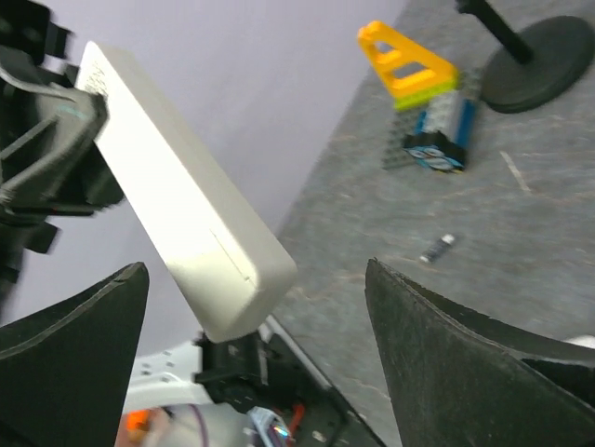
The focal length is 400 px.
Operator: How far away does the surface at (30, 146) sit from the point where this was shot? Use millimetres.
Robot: Estimated at 198 millimetres.
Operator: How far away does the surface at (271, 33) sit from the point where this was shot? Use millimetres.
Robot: Estimated at 701 millimetres.
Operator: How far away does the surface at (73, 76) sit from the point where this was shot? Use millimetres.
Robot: Estimated at 240 millimetres.
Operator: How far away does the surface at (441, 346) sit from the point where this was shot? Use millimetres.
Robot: Estimated at 91 millimetres.
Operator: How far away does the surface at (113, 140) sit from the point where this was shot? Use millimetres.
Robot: Estimated at 167 millimetres.
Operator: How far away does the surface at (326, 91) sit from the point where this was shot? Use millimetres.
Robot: Estimated at 781 millimetres.
